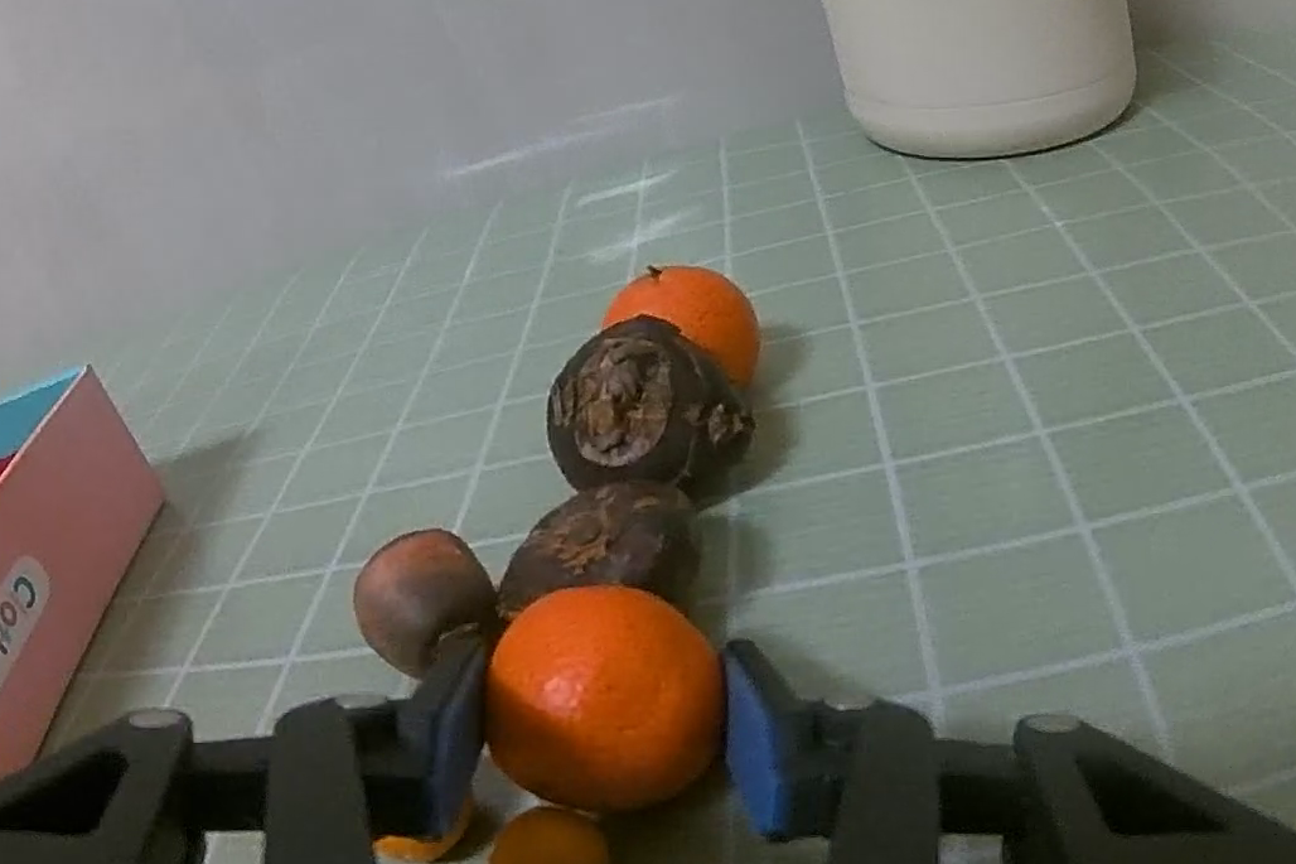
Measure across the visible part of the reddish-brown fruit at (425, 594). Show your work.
True size ≈ 2.8 cm
Edge pixels: (364, 637), (478, 558)
Size in pixels = √((478 − 364)² + (637 − 558)²) = 139 px
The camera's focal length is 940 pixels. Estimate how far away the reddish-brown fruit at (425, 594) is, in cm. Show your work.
Distance from the camera = focal length × true size / size in pixels = 940 × 2.8 / 139 = 18.9 cm
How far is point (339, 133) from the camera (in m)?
0.48
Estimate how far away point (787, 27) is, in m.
0.42
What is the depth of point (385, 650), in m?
0.18
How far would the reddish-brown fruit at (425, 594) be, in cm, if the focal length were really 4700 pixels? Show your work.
Distance from the camera = focal length × true size / size in pixels = 4700 × 2.8 / 139 = 94.7 cm
